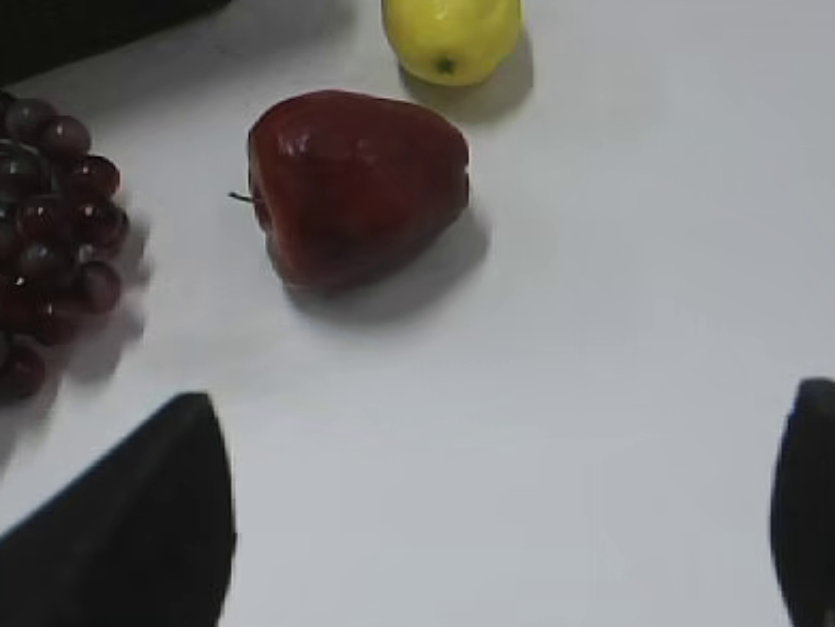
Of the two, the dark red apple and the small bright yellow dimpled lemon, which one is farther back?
the small bright yellow dimpled lemon

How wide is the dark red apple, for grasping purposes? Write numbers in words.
three inches

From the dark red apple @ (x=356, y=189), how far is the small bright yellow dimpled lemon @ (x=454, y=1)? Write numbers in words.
four inches

